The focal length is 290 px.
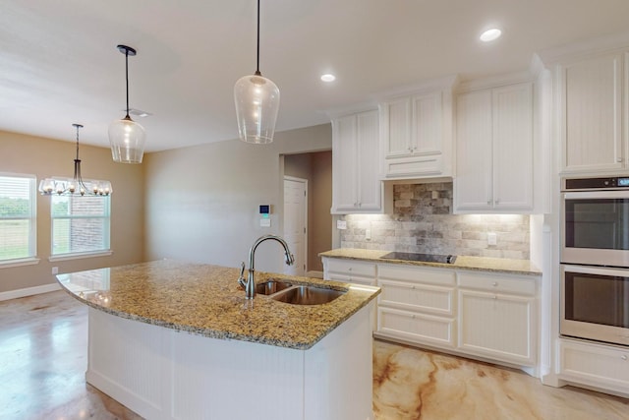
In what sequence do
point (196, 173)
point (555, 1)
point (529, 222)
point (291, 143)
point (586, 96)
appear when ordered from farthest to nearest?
point (196, 173) > point (291, 143) > point (529, 222) > point (586, 96) > point (555, 1)

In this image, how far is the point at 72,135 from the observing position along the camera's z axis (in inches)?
189

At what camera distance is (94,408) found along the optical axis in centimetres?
207

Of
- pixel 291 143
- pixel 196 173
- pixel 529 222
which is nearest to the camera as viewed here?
pixel 529 222

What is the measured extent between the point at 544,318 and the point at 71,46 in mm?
4273

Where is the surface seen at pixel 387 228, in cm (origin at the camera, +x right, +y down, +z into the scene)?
(91, 23, 362)

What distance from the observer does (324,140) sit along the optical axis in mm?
4211

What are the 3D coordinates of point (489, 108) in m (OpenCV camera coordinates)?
(1.69, -0.97, 2.79)

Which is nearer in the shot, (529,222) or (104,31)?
(104,31)

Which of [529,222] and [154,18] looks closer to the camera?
[154,18]

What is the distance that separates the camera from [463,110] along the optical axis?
2908mm

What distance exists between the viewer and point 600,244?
217 centimetres

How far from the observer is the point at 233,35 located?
6.77ft

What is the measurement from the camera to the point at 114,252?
5922mm

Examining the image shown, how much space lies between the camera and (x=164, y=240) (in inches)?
237

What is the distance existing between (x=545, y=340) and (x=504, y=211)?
1.11 metres

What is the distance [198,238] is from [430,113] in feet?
15.0

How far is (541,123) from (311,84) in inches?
81.5

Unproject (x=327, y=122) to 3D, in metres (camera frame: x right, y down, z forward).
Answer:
(0.19, -1.24, 4.12)

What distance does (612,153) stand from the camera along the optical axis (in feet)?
6.97

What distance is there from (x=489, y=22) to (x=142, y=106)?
3.59 metres

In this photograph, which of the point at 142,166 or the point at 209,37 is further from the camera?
the point at 142,166

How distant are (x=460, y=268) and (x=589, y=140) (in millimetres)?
1377
